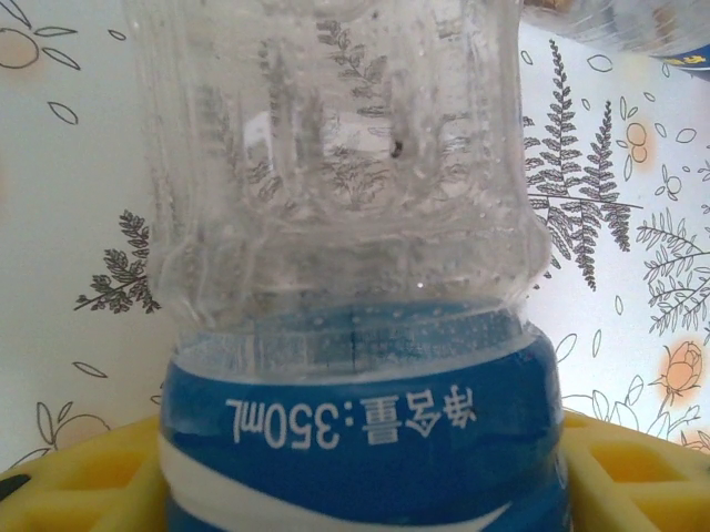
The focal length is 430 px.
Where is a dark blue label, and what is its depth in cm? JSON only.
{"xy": [455, 446], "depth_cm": 5.5}
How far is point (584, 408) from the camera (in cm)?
13.6
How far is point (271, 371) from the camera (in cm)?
6.3
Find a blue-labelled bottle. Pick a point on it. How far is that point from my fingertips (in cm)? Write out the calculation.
Where the fingertips would meet: pixel (367, 424), depth ≈ 9.4 cm
Blue-labelled bottle: pixel (351, 246), depth ≈ 10.8 cm
Ahead = object depth − fingertip depth = 10.8 − 9.4 = 1.4 cm
Right of the fingertips ≈ -0.4 cm
Down from the fingertips ≈ -3.9 cm
Distance = √(ahead² + right² + down²) = √(1.4² + (-0.4)² + (-3.9)²) = 4.2 cm
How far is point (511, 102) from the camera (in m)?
0.126
